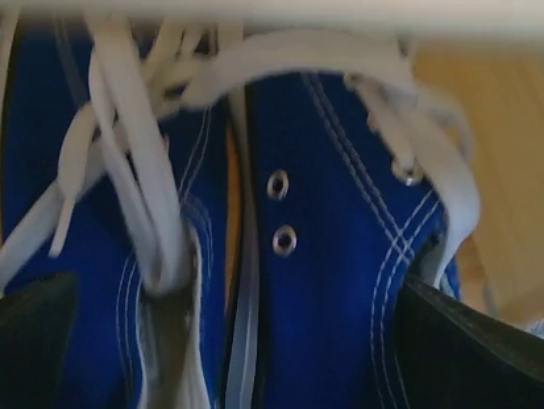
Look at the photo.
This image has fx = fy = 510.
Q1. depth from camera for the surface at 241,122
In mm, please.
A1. 149mm.

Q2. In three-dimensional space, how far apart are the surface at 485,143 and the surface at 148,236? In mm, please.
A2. 163mm.

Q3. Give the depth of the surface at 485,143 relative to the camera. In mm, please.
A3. 234mm.

